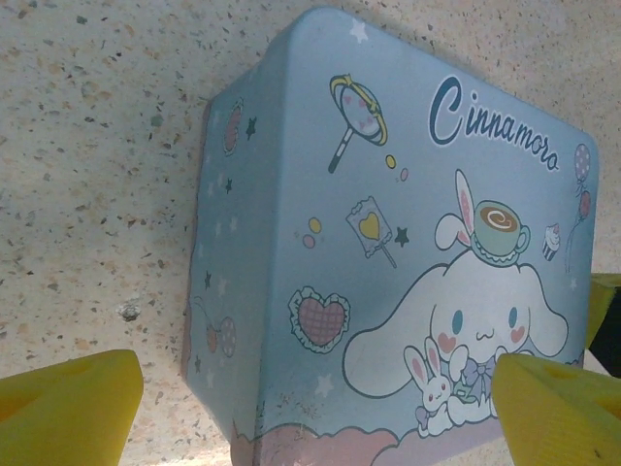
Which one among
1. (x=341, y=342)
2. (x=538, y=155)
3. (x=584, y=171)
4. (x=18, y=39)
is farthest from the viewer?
(x=584, y=171)

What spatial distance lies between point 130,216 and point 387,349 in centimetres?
10.1

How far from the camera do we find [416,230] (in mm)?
112

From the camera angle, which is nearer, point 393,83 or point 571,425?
point 571,425

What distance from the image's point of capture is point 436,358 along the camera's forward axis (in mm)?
120

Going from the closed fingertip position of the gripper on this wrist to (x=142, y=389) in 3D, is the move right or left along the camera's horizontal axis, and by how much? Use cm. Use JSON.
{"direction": "left", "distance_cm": 4.5}

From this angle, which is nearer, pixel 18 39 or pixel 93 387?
pixel 93 387

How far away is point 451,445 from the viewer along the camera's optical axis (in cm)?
12.6

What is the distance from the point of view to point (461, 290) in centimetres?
12.6

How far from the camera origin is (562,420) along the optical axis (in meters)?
0.07

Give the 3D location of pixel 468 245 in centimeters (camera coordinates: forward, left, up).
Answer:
(12.6, -5.3, -0.4)

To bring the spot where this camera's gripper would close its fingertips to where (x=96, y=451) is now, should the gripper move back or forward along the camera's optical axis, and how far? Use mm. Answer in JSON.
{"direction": "back", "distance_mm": 17}

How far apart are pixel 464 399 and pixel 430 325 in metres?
0.03

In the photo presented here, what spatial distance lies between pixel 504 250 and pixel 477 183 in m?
0.03

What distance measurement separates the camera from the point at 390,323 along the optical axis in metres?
0.11

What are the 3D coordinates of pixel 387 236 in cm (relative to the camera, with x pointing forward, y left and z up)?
(10.6, -2.2, -0.1)

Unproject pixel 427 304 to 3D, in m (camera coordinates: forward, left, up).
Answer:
(0.116, -0.036, -0.022)

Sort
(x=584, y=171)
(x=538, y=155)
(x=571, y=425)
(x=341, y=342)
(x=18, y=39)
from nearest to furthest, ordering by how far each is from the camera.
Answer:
(x=571, y=425) < (x=341, y=342) < (x=18, y=39) < (x=538, y=155) < (x=584, y=171)

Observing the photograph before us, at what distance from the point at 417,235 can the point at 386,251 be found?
0.044 ft

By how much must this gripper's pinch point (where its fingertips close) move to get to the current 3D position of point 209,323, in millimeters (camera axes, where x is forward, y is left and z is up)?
(30, 34, 4)

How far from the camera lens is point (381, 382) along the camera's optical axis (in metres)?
0.11

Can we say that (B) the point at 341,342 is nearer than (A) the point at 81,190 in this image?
Yes

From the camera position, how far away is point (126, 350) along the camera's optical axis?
3.48 inches

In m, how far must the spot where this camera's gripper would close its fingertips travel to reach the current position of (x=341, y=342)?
0.01

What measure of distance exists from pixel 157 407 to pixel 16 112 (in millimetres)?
115

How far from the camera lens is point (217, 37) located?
154 millimetres

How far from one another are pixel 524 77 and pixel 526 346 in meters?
0.22
